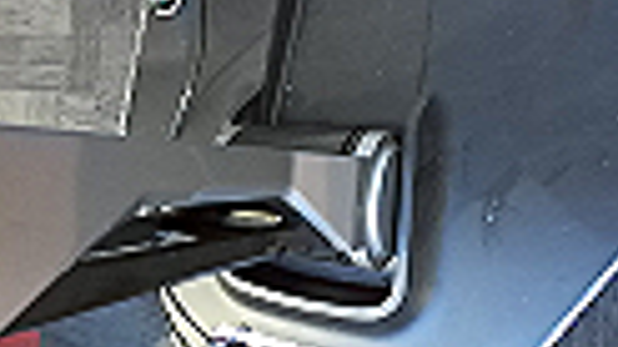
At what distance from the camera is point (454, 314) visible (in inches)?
16.82

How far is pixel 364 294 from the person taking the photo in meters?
0.474

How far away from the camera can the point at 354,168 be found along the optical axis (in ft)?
1.193

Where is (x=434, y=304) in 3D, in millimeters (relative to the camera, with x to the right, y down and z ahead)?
(126, 131, 436)

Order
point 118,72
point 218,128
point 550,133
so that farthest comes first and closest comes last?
point 118,72 → point 218,128 → point 550,133

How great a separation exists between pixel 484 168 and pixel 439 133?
0.196 feet

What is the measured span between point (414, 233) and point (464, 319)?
9.5 centimetres

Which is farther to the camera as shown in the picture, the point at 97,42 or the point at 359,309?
the point at 97,42

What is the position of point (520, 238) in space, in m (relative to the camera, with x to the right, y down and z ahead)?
(0.202, 0.063, 0.410)

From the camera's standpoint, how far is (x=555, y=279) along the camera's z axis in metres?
0.392

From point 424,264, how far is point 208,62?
39.7cm

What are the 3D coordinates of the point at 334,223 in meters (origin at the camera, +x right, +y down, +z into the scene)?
(0.021, 0.040, 0.351)

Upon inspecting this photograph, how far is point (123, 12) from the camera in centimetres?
107.4

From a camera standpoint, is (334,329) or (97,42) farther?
(97,42)

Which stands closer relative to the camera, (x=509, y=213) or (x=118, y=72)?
(x=509, y=213)

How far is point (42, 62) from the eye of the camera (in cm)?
121.1

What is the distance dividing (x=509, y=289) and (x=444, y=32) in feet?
0.900

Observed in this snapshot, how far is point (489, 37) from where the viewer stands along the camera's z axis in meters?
0.446

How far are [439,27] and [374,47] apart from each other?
95 millimetres

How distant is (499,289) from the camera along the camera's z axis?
412 mm

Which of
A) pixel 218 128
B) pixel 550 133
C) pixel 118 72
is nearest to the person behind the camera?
pixel 550 133

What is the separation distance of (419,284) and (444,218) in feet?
0.234

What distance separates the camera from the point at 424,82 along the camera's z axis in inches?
18.70
